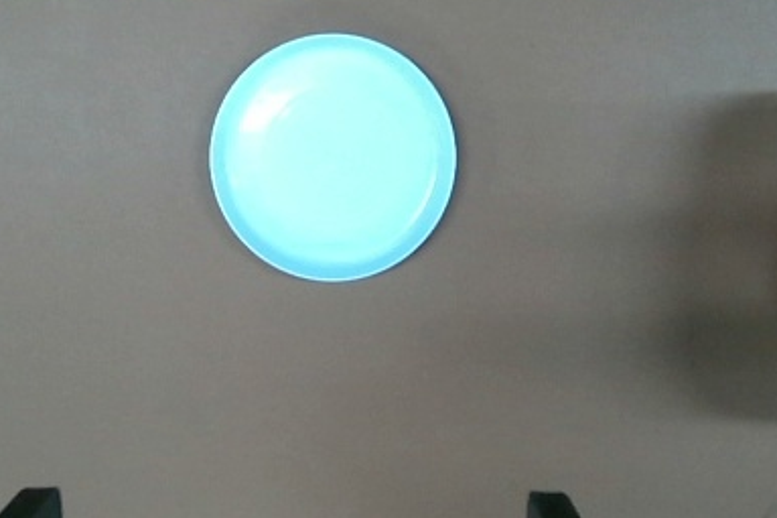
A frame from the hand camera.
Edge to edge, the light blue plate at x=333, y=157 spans 184 millimetres.
